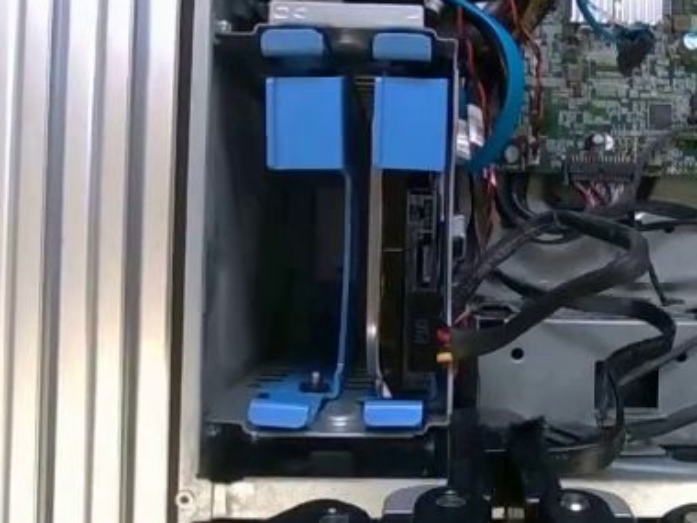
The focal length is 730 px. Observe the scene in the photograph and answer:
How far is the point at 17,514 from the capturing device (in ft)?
1.205

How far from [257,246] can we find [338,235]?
78 millimetres

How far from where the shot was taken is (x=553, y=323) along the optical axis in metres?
0.261

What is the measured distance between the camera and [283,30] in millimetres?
203

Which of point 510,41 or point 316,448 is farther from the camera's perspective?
point 510,41

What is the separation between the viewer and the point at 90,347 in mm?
365

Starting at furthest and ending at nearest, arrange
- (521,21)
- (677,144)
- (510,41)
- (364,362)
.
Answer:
(677,144), (521,21), (364,362), (510,41)

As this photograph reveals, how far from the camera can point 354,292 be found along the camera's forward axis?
245 mm

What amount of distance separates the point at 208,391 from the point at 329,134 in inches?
3.12

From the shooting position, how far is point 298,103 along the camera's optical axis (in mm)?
207

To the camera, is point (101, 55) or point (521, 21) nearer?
point (521, 21)

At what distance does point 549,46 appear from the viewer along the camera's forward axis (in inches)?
13.13

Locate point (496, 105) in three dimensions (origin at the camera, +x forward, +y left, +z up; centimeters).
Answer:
(27.7, -5.7, 6.1)

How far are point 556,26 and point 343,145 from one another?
17.7cm

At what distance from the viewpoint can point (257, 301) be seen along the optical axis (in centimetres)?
28.2

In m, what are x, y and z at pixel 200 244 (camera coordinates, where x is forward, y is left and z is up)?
(0.199, 0.039, 0.005)

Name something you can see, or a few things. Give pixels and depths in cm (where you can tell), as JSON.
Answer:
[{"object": "blue cable", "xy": [512, 66]}, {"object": "disk", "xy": [404, 268], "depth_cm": 21.1}]

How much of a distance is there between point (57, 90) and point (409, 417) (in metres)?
0.258
